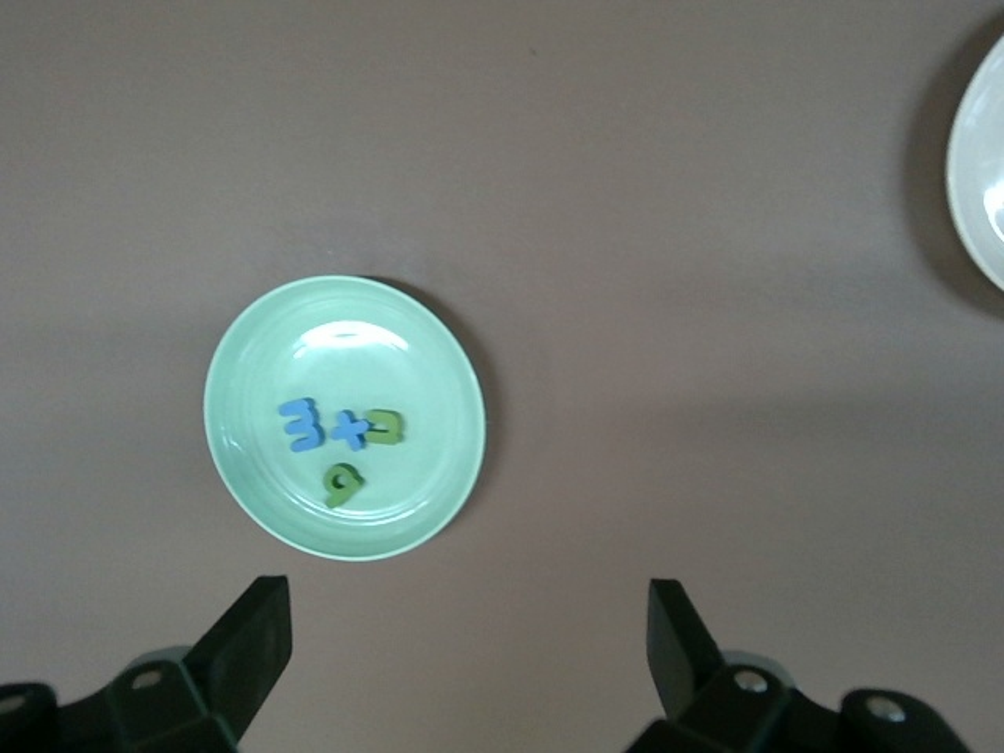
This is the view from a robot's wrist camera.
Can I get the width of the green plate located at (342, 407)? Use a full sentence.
From the image, the width of the green plate located at (342, 407) is estimated at 19.7 centimetres.
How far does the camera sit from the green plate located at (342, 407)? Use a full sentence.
The z-distance from the camera to the green plate located at (342, 407) is 43.8 centimetres.
